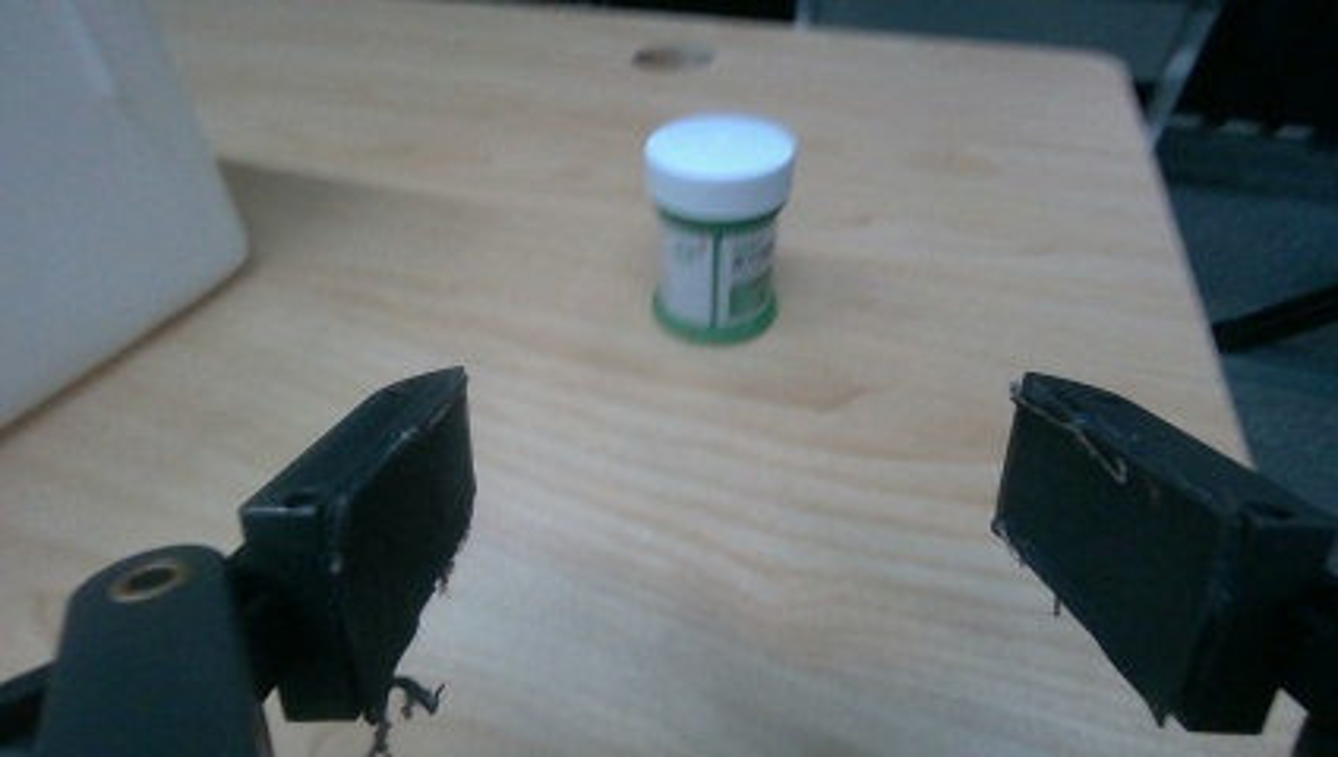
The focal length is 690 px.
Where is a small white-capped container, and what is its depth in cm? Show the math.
Position in the image: (717, 152)
Endpoints: (721, 115), (721, 342)
Size in pixels = 342 − 115 = 227 px
True size ≈ 6.5 cm
Distance = focal length × true size / size in pixels = 690 × 6.5 / 227 = 19.8 cm
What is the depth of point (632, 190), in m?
0.283
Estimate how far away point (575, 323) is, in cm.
21.6
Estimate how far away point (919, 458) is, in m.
0.172
